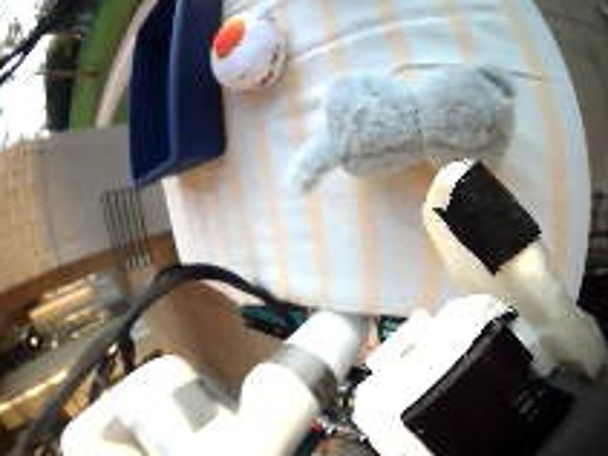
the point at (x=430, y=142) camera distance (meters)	0.13
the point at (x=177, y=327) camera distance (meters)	3.29
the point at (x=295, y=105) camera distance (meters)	0.24
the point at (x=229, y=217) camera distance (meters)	0.36
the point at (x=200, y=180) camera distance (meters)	0.39
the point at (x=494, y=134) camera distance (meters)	0.10
